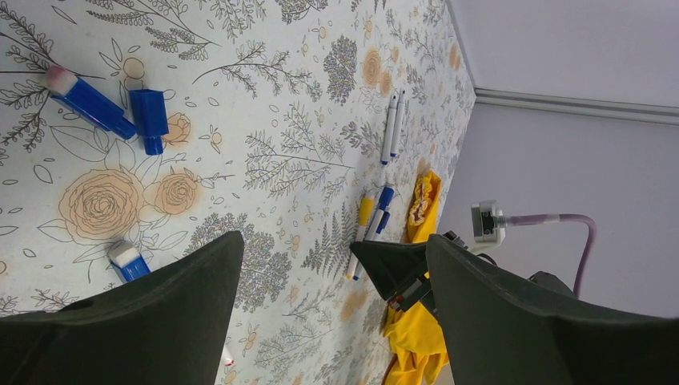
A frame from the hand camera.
Find the distance between the leafy table cover at (x=276, y=74) and the small blue pen cap at (x=147, y=100). Answer in m. Round it. Answer: 0.11 m
The small blue pen cap at (x=147, y=100) — depth? Answer in m. Round it. Answer: 0.17 m
What's the span of the small blue pen cap at (x=147, y=100) along its longest direction? Answer in m. Round it. Answer: 0.03 m
Quick one: depth of the leafy table cover? Answer in m. Round it. Answer: 0.26 m
